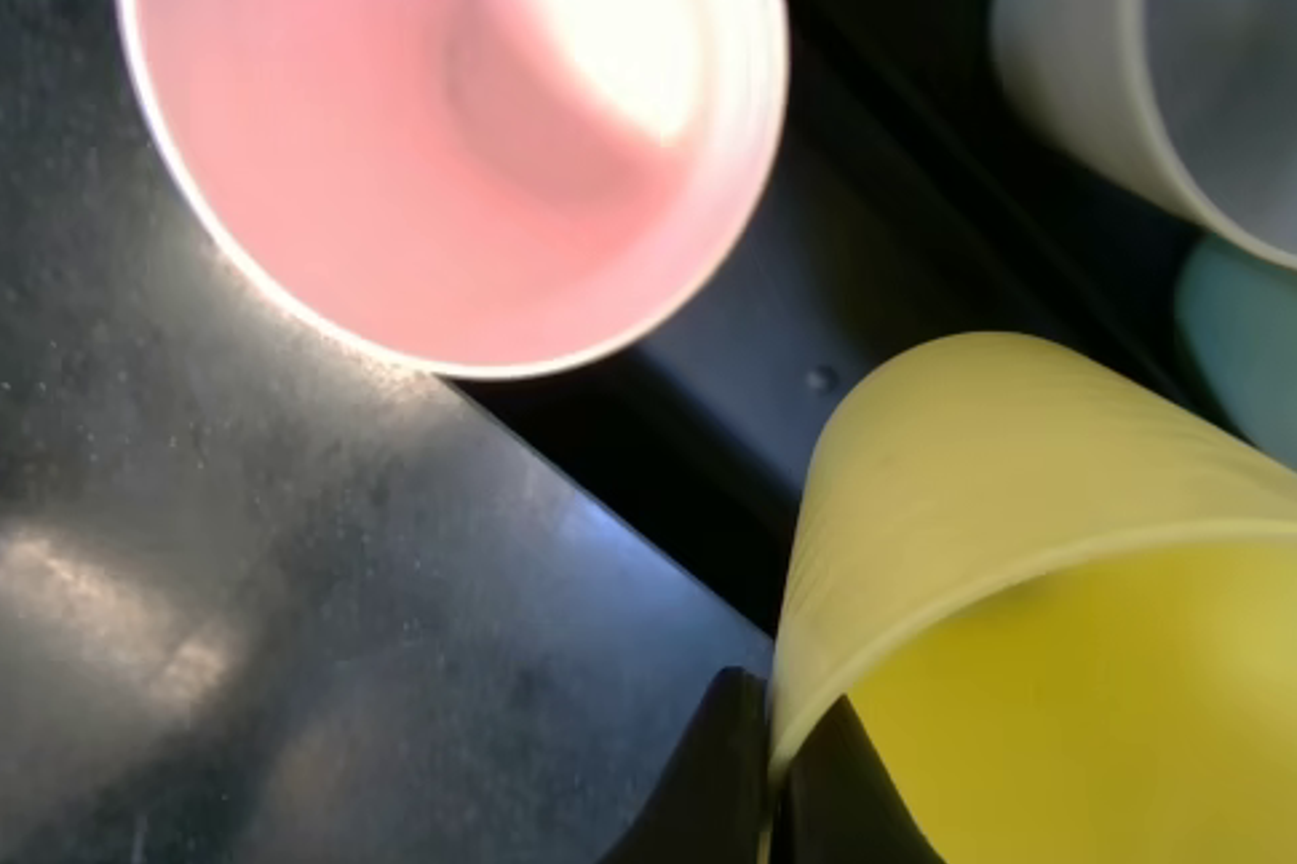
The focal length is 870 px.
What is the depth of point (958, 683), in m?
0.15
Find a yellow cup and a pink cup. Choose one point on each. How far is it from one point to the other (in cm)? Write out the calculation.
Yellow cup: pixel (1236, 734), depth: about 12.2 cm
Pink cup: pixel (469, 148), depth: about 17.5 cm
Difference in the image plane: about 16.1 cm
Depth difference = 17.5 - 12.2 = 5.3 cm
Total distance = sqrt(difference in the image plane^2 + depth difference^2) = sqrt(16.1^2 + 5.3^2) = 16.9 cm
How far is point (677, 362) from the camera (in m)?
0.20
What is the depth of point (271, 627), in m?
0.23
